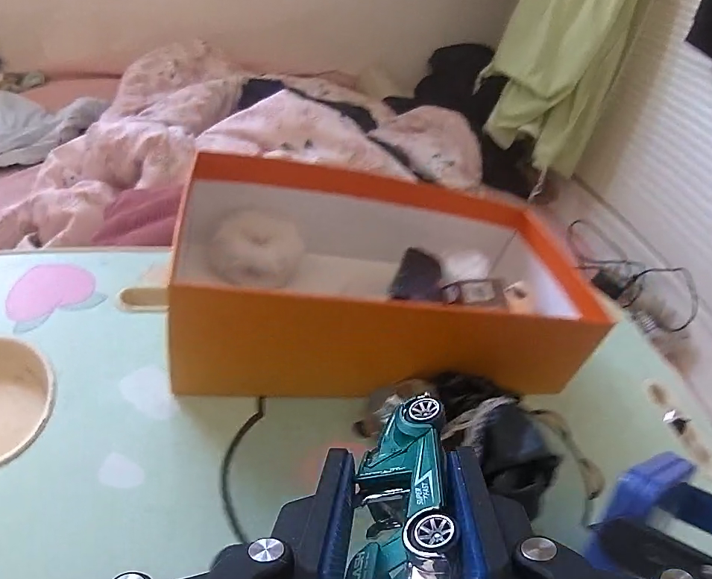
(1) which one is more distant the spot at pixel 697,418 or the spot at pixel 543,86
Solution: The spot at pixel 543,86.
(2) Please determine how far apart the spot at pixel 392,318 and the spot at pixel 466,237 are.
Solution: 6.0 inches.
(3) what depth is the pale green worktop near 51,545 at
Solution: 5.0 inches.
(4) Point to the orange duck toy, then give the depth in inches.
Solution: I can't spot any orange duck toy.
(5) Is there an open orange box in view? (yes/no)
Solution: Yes.
